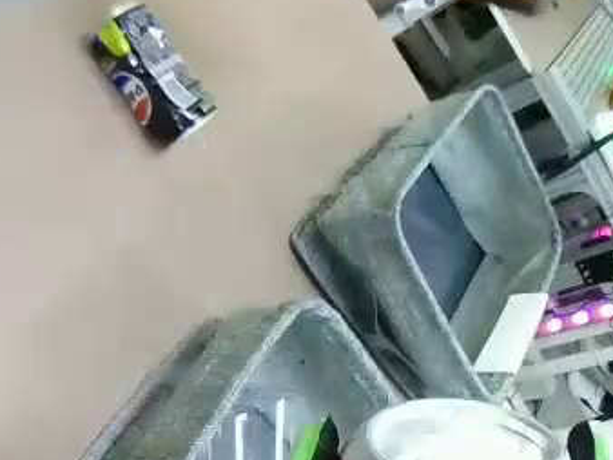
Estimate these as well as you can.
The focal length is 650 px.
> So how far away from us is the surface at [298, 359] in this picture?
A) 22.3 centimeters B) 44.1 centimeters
B)
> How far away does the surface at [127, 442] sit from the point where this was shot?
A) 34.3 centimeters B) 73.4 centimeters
A)
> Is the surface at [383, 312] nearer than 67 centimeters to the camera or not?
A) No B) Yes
B)
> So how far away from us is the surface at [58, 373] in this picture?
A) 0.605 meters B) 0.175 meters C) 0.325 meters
C)
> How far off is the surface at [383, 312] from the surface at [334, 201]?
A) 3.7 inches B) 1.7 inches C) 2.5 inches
A)
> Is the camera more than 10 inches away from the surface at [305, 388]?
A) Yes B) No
A)
